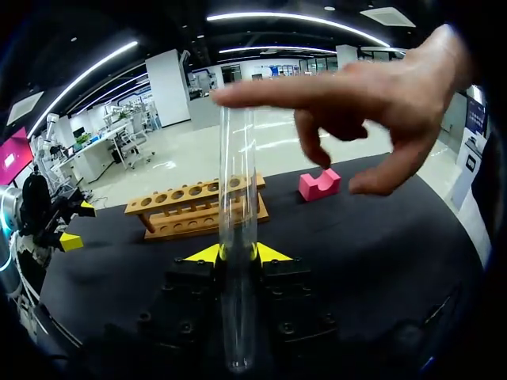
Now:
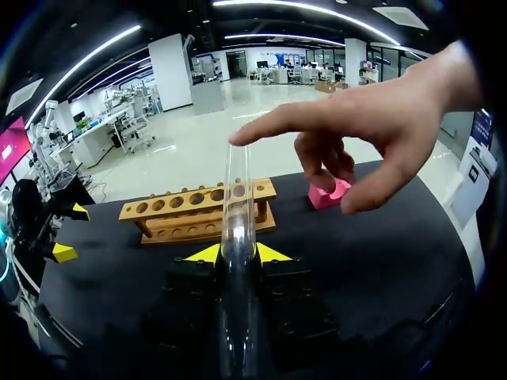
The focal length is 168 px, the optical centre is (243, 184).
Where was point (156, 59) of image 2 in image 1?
[153, 75]
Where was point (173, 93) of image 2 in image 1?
[170, 108]
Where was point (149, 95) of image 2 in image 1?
[147, 111]
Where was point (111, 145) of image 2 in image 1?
[111, 160]
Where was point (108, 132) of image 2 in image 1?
[108, 148]
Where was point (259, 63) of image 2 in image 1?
[254, 76]
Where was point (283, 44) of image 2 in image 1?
[276, 56]
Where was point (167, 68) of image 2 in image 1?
[164, 84]
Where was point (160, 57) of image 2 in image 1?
[157, 73]
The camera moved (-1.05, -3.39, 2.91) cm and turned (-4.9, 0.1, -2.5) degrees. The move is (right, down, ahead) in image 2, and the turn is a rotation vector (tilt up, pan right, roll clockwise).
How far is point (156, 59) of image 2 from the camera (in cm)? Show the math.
In image 1: (153, 75)
Lens distortion: too large to triangulate
Depth by eye ≈ 317.9 cm
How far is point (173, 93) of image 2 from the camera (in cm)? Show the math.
In image 1: (170, 108)
Lens distortion: too large to triangulate
Depth by eye ≈ 390.1 cm
